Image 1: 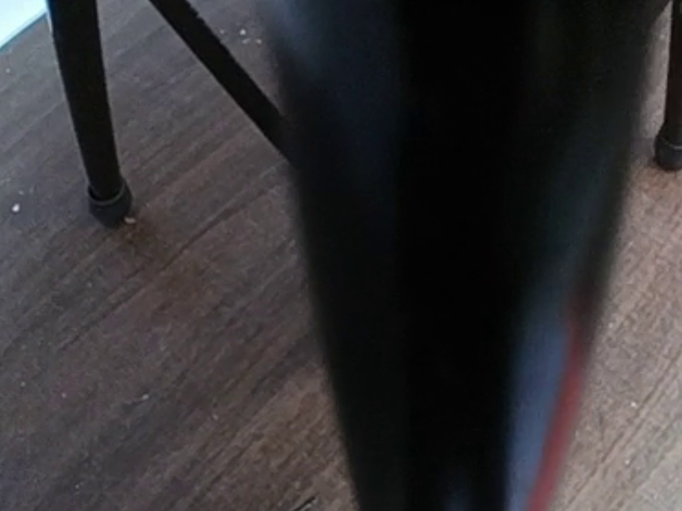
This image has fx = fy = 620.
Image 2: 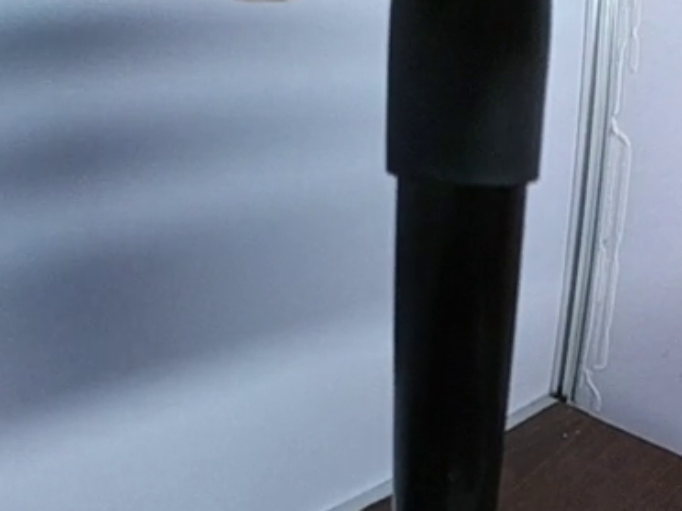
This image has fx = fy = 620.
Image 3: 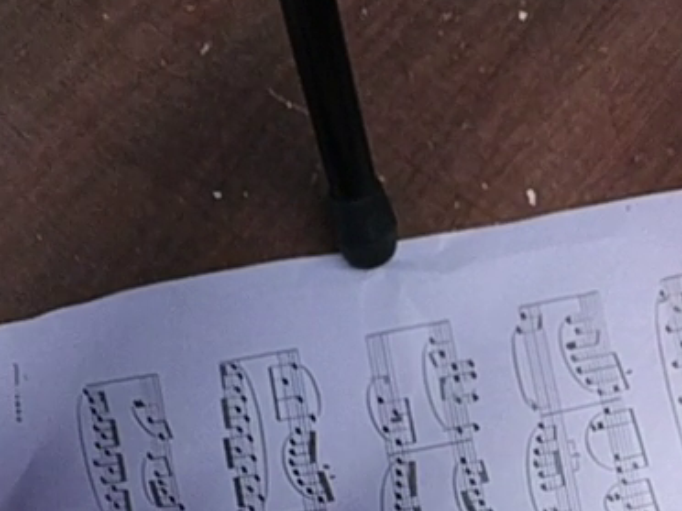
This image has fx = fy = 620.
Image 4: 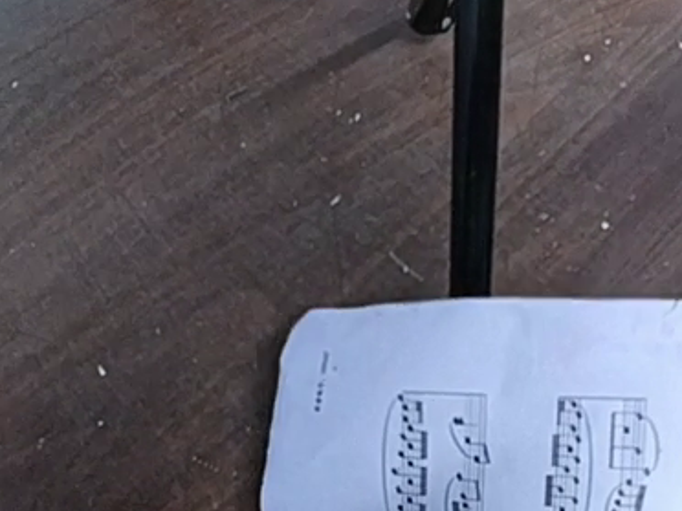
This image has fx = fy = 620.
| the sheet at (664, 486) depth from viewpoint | 14.3 centimeters |
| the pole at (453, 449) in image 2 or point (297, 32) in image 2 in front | The pole at (453, 449) in image 2 |
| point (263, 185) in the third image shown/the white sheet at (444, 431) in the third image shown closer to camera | The white sheet at (444, 431) in the third image shown |
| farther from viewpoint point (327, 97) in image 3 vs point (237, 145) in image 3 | Point (237, 145) in image 3 |
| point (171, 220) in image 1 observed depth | 25.4 centimeters |
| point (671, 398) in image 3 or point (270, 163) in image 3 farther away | Point (270, 163) in image 3 |
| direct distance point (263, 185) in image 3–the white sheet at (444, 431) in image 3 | 9.7 centimeters |
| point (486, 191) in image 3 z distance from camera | 18.9 centimeters |
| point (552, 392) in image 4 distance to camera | 16.4 centimeters |
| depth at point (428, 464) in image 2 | 9.1 centimeters |
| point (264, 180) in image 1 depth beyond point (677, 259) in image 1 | 4.0 centimeters |
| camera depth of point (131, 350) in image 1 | 22.6 centimeters |
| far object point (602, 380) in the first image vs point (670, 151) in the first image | Point (670, 151) in the first image |
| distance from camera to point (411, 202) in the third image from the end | 8.1 centimeters |
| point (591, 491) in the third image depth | 15.7 centimeters |
